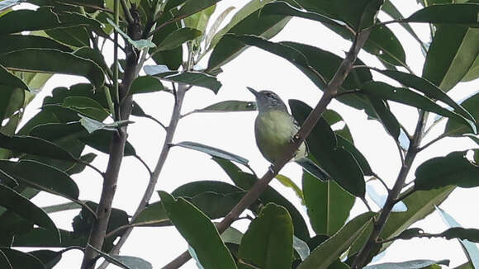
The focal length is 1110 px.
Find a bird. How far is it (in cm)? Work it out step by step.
Position in the image: (279, 132)
Edges: (248, 87), (321, 180)
Apparent size = sqrt((321 - 248)^2 + (180 - 87)^2) = 118 px
True size: about 11.4 cm
Depth = focal length * true size / apparent size = 1110 * 11.4 / 118 = 107.2 cm
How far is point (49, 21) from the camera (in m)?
0.835
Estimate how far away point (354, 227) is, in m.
0.774
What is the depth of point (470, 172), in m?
0.832
